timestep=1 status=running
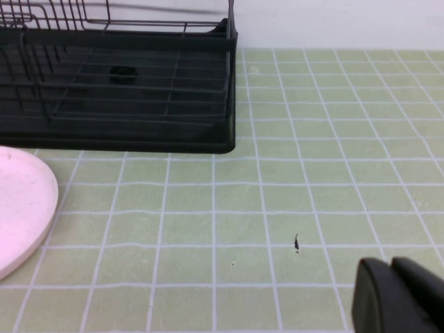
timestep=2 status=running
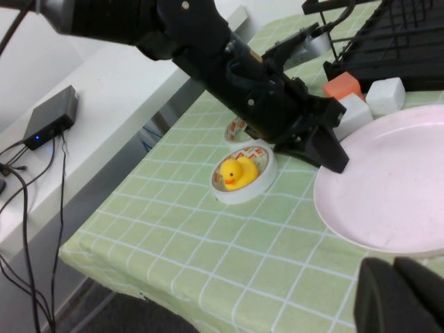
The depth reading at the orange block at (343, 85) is 20.0 inches.
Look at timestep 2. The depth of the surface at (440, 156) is 16.2 inches.
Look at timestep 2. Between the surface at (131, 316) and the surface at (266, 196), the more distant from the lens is the surface at (131, 316).
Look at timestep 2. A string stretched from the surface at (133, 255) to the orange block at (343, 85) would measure 13.2 inches.
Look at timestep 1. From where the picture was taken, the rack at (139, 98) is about 19.8 inches away.
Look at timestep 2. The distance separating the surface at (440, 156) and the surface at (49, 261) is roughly 60.7 inches.
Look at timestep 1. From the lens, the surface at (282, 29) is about 25.8 inches away.
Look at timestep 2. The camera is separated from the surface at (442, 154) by 16.1 inches.
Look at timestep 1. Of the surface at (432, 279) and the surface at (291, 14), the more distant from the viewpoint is the surface at (291, 14).
